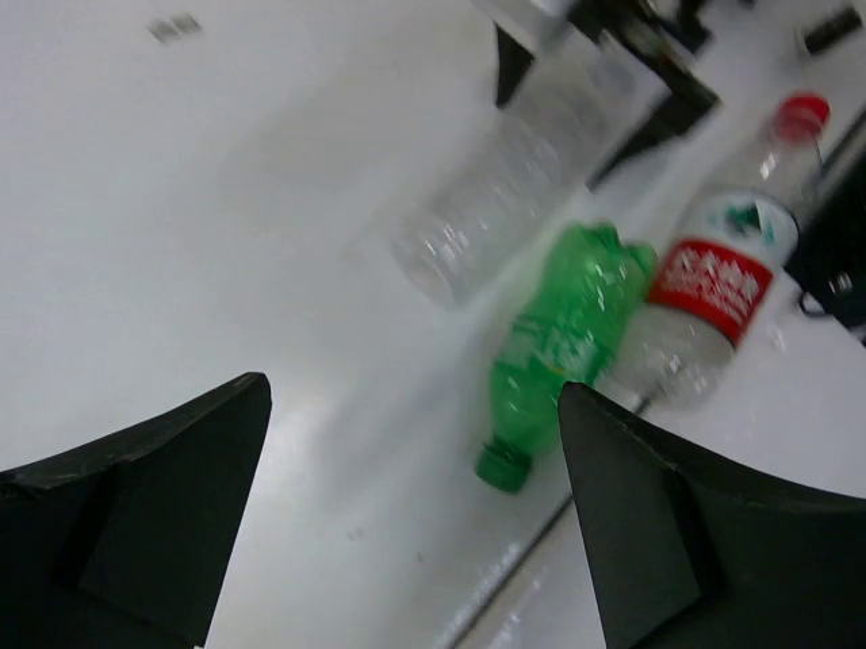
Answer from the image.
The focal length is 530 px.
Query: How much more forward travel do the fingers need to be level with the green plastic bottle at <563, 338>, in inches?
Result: 3.7 in.
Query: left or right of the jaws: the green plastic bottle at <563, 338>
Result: Right.
